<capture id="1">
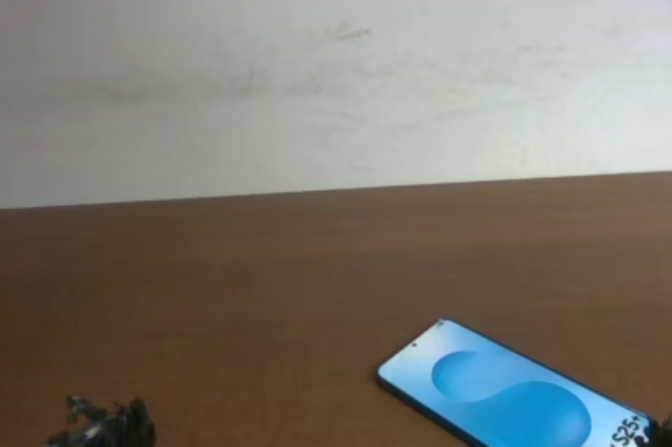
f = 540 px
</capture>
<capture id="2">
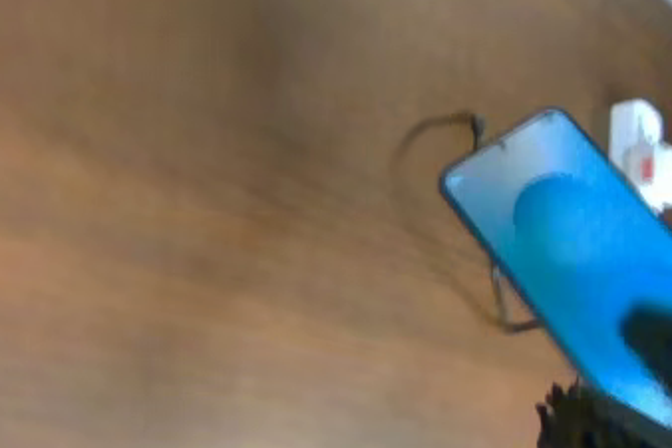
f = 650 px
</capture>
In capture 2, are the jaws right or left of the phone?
Left
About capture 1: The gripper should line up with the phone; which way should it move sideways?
Right
